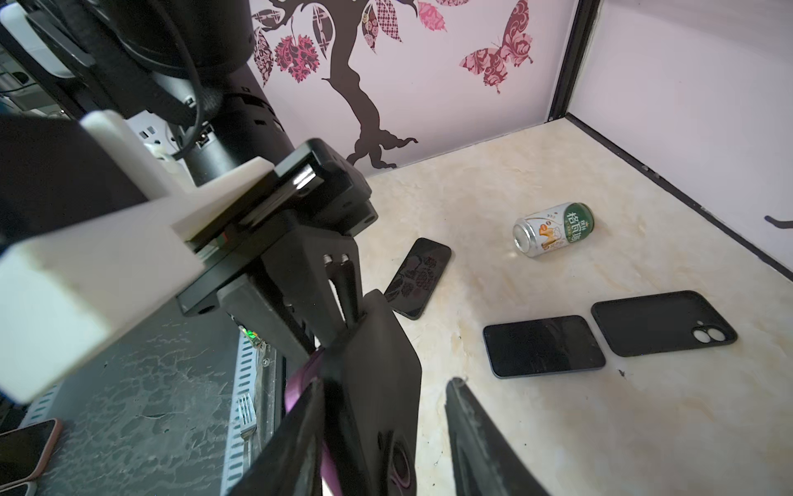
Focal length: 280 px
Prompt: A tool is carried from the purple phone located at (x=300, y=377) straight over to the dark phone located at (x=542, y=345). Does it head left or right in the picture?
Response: right

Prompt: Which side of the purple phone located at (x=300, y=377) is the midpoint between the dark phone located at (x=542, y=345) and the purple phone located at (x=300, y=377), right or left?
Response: right

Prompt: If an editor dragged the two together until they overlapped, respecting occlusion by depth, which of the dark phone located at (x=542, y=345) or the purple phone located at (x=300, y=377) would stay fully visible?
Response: the purple phone

